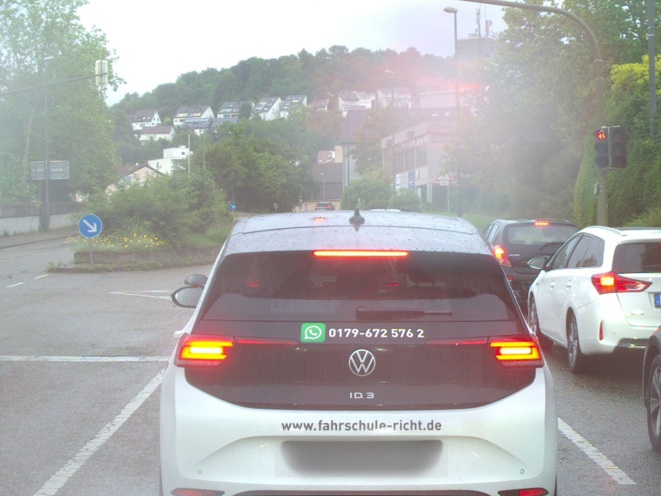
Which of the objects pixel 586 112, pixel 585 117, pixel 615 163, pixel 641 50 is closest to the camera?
pixel 615 163

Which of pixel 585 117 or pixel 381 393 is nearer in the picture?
pixel 381 393

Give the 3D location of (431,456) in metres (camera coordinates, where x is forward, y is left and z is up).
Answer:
(5.72, -0.41, -0.84)

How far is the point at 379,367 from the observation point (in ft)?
18.9

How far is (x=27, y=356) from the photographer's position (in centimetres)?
1544

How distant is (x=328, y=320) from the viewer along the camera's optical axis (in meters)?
5.80

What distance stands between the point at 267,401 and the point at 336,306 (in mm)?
487

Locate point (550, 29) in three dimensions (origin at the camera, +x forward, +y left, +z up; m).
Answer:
(57.88, -9.02, 8.88)

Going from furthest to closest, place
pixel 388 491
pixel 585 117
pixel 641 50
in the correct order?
1. pixel 641 50
2. pixel 585 117
3. pixel 388 491

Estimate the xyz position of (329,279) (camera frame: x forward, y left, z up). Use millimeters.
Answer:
(5831, 3, -127)

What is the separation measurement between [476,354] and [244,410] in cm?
100

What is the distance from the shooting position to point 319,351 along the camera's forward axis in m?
5.78

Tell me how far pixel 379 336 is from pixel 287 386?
43cm

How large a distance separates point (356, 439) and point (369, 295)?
578 millimetres

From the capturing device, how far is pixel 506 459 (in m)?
5.78

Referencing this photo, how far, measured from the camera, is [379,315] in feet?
19.1

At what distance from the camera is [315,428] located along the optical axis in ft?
18.6

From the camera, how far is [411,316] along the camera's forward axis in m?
5.83

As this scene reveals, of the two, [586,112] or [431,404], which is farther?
[586,112]

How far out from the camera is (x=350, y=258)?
5803 mm

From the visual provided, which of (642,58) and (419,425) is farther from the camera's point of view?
(642,58)

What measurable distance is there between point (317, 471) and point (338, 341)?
53 centimetres

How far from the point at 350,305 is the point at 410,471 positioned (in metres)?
0.71
